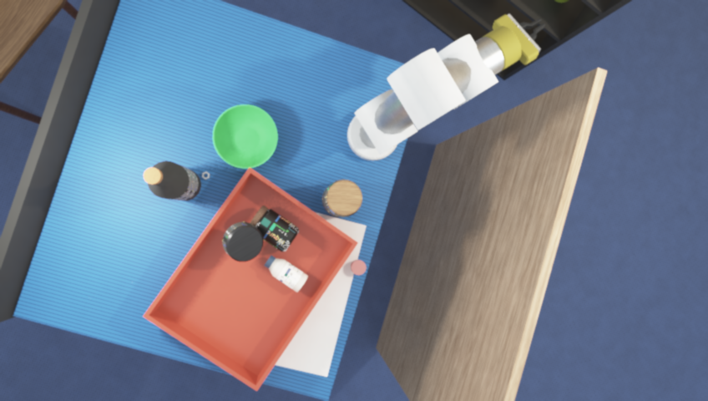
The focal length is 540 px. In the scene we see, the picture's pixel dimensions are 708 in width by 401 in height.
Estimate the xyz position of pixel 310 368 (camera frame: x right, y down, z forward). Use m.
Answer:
(-0.105, 0.403, 1.294)

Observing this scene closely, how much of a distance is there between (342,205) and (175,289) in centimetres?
44.5

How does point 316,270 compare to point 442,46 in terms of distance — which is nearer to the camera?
point 316,270

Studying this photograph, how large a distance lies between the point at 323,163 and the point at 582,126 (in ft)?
1.909

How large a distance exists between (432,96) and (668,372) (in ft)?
6.890

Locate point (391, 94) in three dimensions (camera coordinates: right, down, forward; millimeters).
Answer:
(70, -195, 997)

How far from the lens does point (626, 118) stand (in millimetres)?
2329

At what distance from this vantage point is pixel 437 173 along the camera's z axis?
2055mm

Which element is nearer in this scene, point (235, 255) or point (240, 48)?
point (235, 255)

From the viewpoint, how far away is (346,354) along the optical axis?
216.3 cm

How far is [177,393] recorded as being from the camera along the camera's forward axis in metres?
2.083

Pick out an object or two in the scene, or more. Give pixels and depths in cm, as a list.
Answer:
- bowl [245, 136]: 128.6 cm
- jar [275, 228]: 122.2 cm
- bottle [172, 181]: 104.9 cm
- cylinder [358, 266]: 129.2 cm

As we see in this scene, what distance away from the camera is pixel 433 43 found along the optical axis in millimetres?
2237

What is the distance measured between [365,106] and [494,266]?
1.596 ft

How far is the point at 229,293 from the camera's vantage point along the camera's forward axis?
1.273 meters

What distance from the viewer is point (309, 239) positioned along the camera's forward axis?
1.298 m

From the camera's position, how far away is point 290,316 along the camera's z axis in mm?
1288

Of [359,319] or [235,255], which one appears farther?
[359,319]
